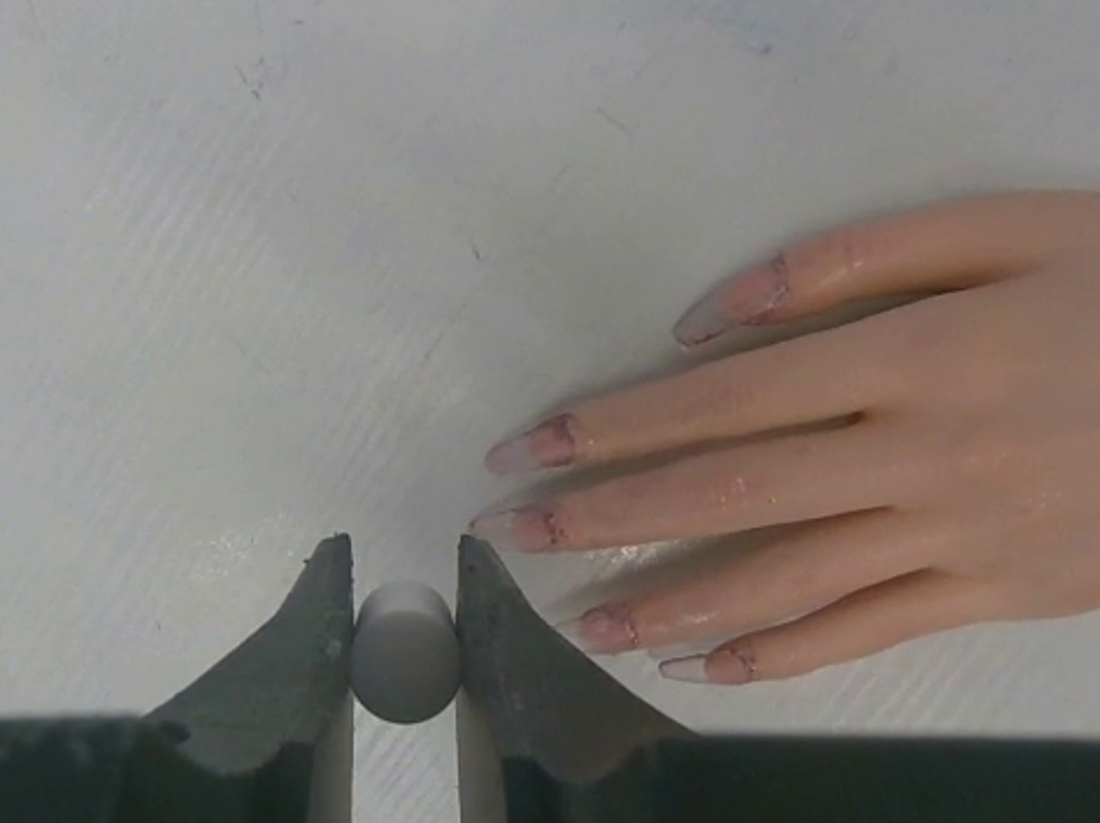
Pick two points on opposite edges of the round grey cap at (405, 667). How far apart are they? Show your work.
Physical size ≈ 1.9 cm
Opposite edges: (405, 584), (405, 724)
Size in pixels = 724 − 584 = 140 px
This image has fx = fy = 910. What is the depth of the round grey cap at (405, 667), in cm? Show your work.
Depth = focal length × physical size ÷ size in pixels = 910 × 1.9 ÷ 140 = 12.3 cm
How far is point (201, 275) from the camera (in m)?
0.220
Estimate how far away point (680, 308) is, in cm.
20.9
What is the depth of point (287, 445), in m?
0.221
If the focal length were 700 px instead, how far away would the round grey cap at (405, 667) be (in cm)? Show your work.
Depth = focal length × physical size ÷ size in pixels = 700 × 1.9 ÷ 140 = 9.5 cm
